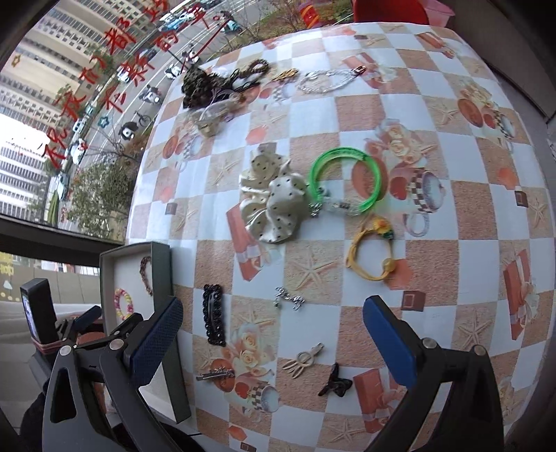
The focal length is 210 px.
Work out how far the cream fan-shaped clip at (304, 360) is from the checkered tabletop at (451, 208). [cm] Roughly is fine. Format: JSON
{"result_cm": 23}

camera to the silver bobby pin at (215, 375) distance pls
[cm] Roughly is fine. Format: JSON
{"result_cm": 23}

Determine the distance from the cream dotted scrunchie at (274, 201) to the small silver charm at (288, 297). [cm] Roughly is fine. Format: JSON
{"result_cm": 10}

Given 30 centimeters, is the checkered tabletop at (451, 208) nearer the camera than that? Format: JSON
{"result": true}

